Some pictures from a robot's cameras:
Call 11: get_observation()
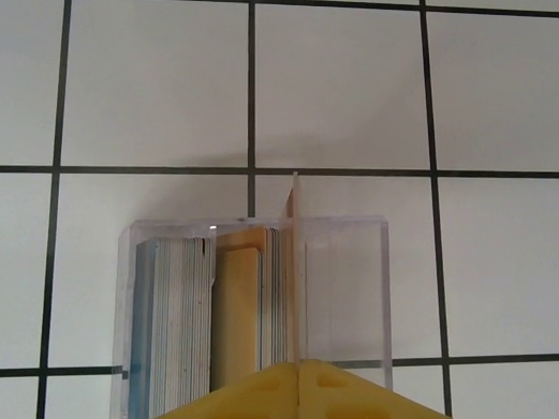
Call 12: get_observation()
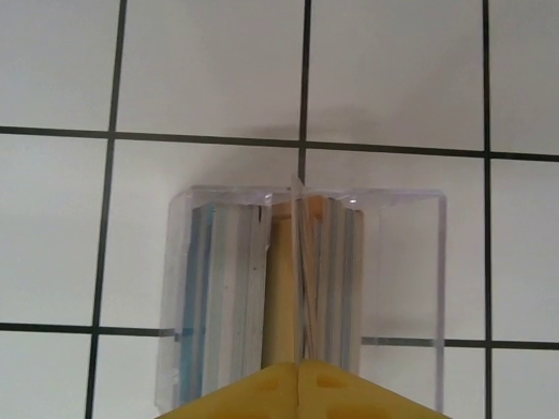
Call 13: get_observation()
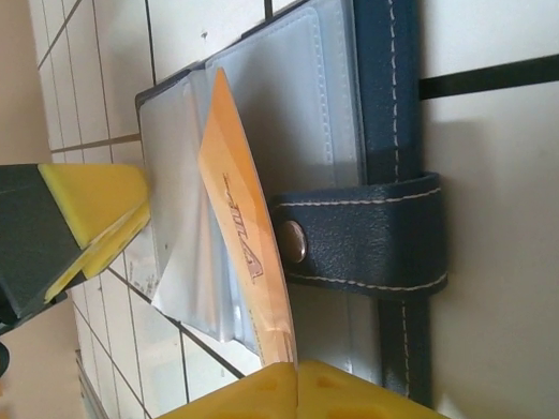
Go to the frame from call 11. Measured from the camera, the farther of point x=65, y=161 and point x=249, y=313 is point x=65, y=161.
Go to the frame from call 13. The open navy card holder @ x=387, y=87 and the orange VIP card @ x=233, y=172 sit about 4 centimeters from each other.
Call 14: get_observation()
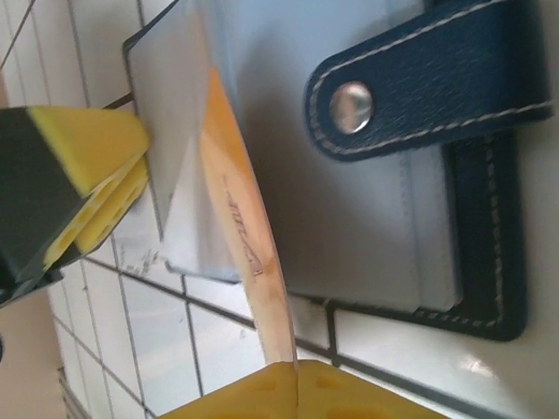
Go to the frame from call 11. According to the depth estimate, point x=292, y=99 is 23 centimeters from the camera.
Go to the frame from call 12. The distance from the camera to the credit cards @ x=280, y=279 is 16 centimeters.
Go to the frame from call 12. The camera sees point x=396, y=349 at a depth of 21 centimeters.
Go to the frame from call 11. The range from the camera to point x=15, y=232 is 21 centimeters.
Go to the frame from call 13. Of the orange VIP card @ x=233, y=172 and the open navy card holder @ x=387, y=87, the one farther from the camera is the orange VIP card.
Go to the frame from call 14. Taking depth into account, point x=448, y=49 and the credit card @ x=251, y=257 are 6 centimeters apart.
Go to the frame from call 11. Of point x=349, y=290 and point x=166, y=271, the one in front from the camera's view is point x=166, y=271.
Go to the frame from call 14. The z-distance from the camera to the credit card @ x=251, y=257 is 11 centimeters.
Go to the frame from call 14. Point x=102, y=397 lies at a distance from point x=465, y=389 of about 40 centimeters.
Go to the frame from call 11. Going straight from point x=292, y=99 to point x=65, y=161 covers 12 centimeters.
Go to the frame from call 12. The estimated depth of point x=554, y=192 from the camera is 22 centimeters.
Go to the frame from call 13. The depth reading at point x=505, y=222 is 7 centimeters.
